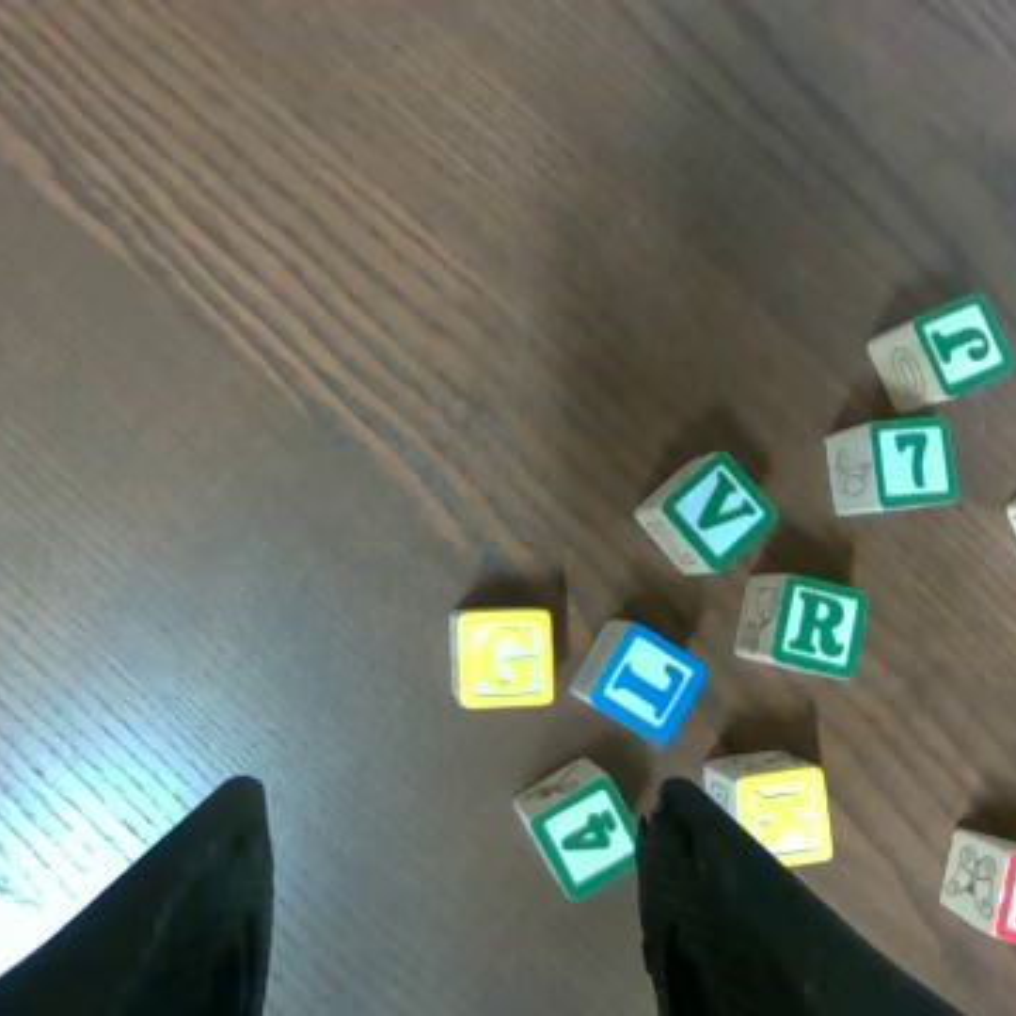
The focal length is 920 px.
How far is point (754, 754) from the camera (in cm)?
32.2
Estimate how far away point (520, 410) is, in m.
0.329
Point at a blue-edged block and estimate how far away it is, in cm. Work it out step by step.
Pixel: (642, 675)
Opposite edges: (616, 721), (665, 639)
Span in the image = √((665 - 616)² + (721 - 639)²) = 96 px
Physical span ≈ 3.1 cm
Depth = focal length × physical span / span in the image = 920 × 3.1 / 96 = 29.7 cm
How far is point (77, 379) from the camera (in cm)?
31.5
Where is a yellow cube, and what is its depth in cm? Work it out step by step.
Pixel: (503, 647)
Opposite edges: (452, 660), (551, 660)
Span in the image = 551 - 452 = 99 px
Physical span ≈ 3.2 cm
Depth = focal length × physical span / span in the image = 920 × 3.2 / 99 = 29.7 cm
